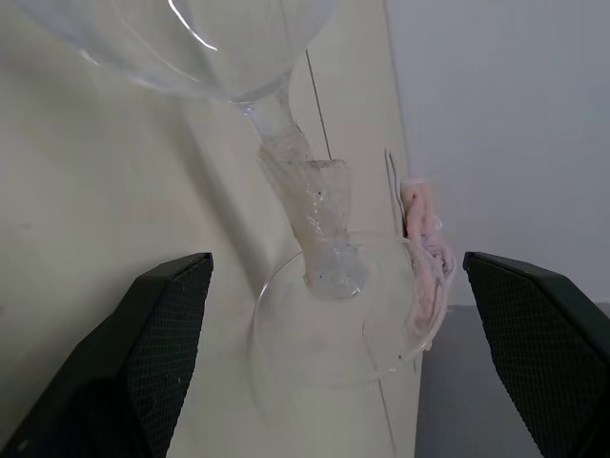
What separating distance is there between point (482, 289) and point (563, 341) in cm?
2.9

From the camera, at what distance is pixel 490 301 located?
0.088 metres

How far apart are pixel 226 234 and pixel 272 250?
3.4cm

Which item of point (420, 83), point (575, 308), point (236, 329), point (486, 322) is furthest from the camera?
point (420, 83)

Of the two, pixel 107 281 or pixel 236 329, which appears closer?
pixel 107 281

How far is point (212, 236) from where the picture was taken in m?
0.122

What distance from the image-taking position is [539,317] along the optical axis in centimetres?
6.9

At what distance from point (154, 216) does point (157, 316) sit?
0.040 metres

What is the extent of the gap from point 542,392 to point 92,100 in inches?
4.35

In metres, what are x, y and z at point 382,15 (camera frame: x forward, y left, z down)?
(0.569, -0.124, -0.328)

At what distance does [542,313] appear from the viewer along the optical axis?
68mm

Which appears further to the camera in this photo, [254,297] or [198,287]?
[254,297]

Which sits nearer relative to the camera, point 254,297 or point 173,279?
point 173,279

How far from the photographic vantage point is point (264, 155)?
0.374 feet

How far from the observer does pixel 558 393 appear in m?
0.066

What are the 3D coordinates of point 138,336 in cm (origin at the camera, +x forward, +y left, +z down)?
(6.1, 2.6, 1.7)

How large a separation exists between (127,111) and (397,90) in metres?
0.620

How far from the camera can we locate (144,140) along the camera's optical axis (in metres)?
0.098

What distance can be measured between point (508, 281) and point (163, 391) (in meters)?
0.073

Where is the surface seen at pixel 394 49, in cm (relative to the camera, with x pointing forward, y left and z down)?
(61.7, -15.3, -30.0)

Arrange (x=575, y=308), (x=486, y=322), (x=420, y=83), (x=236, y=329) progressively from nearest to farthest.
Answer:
(x=575, y=308)
(x=486, y=322)
(x=236, y=329)
(x=420, y=83)

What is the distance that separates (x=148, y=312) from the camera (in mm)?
65

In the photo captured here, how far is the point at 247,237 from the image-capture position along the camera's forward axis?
0.466 ft
